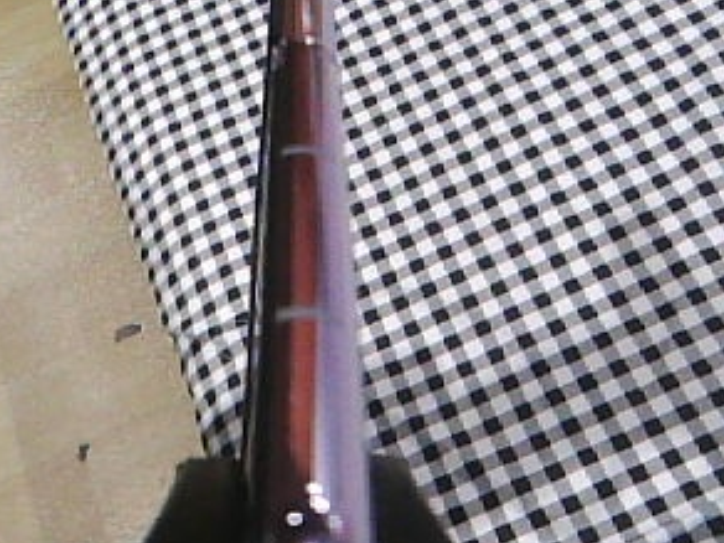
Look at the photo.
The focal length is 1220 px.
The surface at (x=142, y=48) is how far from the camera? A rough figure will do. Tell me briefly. Maybe 90 cm.
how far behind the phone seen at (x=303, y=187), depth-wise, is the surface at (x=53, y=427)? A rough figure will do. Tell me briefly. Something like 118 cm.
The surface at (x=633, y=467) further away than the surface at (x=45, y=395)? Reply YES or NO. NO.
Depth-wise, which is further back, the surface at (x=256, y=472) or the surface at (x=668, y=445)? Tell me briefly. The surface at (x=668, y=445) is deeper.
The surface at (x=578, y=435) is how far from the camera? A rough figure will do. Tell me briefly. 66 cm from the camera.
